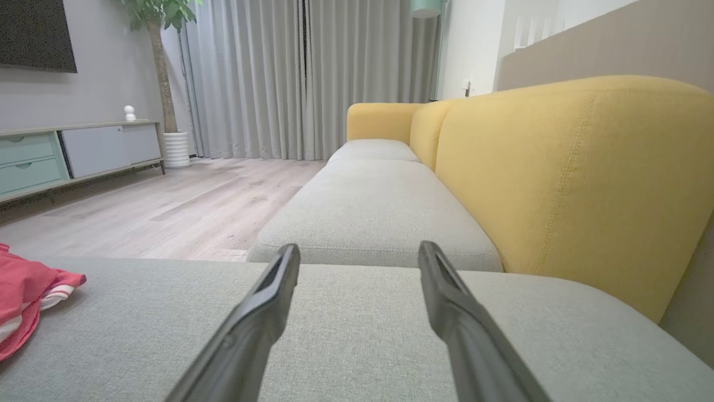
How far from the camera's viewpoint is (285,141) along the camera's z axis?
3686 mm

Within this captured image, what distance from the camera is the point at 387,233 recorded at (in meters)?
0.649

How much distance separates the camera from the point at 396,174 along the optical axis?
1.195 metres

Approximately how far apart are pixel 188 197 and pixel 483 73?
208.5 centimetres

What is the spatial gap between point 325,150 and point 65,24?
2400mm

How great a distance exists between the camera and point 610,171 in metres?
0.490

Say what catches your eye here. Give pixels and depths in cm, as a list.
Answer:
- low cabinet (58, 155): 183.3 cm

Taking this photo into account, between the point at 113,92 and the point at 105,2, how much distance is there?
0.721 metres

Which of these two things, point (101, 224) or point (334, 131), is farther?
point (334, 131)

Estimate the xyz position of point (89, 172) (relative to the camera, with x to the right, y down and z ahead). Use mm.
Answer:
(-1850, -202, 2023)

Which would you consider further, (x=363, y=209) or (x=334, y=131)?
(x=334, y=131)

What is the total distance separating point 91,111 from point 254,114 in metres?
1.570

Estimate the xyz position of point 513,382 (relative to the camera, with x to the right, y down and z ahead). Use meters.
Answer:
(0.032, 0.037, 0.057)

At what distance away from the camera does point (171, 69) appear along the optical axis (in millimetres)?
3351

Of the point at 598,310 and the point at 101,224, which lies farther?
the point at 101,224

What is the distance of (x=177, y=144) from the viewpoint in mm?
3008

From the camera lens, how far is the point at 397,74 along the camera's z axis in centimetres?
342.3

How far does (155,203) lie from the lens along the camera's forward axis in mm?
1943
